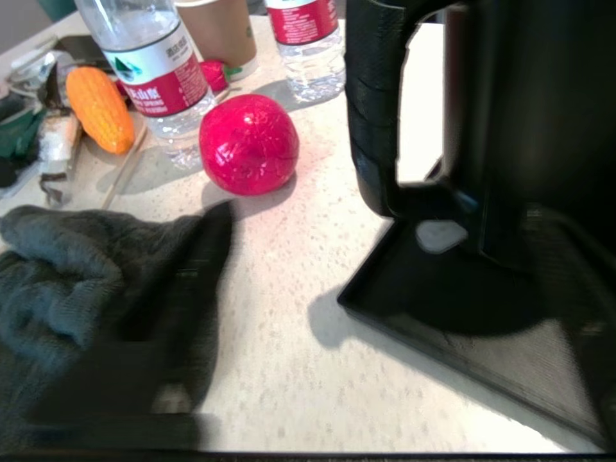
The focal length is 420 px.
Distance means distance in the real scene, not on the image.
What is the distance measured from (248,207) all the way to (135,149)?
16.9cm

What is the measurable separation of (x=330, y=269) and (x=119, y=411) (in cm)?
25.5

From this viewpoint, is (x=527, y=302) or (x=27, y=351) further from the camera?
(x=27, y=351)

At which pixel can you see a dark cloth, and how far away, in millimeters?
(65,289), 315 millimeters

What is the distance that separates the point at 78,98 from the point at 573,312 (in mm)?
521

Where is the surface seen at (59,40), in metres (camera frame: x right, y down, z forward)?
(-0.392, -0.303, 0.714)

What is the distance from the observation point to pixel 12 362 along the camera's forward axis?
0.310m

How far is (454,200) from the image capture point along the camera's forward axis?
0.254 m

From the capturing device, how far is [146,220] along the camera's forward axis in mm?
394

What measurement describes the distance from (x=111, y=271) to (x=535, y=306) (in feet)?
0.971

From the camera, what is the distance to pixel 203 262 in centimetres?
10.3

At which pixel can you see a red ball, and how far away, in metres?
(248, 142), 0.324 metres

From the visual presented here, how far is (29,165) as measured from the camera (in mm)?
475

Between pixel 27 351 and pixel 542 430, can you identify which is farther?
pixel 27 351

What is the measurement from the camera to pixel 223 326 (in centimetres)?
31.1

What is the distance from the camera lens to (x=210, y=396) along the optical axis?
0.915 ft

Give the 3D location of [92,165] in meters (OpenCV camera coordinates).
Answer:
(-0.224, -0.069, 0.466)

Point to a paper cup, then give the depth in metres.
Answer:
[219,33], 0.485 metres

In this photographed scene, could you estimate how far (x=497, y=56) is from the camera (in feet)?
0.596

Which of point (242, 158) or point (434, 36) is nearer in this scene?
point (242, 158)
